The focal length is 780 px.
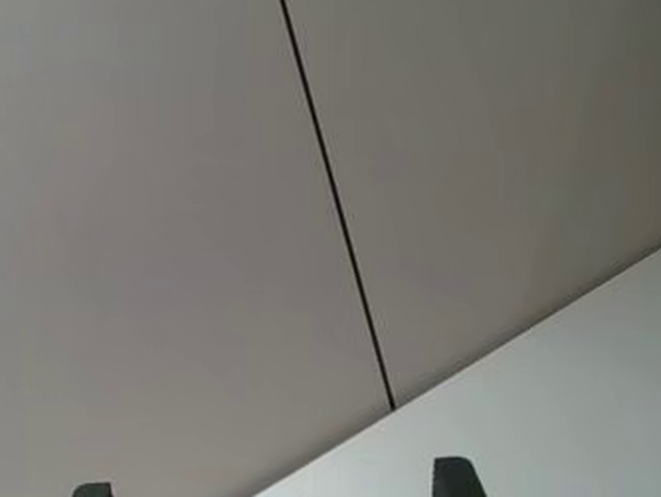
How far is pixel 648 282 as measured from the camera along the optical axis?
70.3 cm

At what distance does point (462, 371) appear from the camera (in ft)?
2.103

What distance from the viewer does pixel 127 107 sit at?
465 mm

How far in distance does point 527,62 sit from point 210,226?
29.5 cm

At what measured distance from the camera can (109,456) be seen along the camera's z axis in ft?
1.614

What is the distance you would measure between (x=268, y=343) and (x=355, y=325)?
0.074 m

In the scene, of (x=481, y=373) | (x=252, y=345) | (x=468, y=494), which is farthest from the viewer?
(x=481, y=373)

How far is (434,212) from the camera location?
60.9 centimetres

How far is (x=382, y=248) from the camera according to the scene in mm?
589

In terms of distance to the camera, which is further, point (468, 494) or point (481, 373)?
point (481, 373)

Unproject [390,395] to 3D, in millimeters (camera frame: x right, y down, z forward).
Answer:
(46, 114, 617)

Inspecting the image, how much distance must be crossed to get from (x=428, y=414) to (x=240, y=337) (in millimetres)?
161

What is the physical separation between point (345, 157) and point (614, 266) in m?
0.310

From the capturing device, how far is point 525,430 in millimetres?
554

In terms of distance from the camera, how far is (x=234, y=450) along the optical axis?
54.4cm

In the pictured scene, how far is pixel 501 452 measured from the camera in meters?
0.537

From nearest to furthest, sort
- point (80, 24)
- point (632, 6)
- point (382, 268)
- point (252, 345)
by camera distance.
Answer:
point (80, 24)
point (252, 345)
point (382, 268)
point (632, 6)

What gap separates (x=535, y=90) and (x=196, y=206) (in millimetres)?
304

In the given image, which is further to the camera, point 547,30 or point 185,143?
point 547,30

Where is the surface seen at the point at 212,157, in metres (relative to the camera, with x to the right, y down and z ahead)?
(-0.077, -0.059, 0.501)

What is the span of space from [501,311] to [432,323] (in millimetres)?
73

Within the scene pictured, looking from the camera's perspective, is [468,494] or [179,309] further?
[179,309]

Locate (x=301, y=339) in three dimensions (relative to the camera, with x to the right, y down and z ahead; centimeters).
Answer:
(-2.1, 6.5, 56.2)
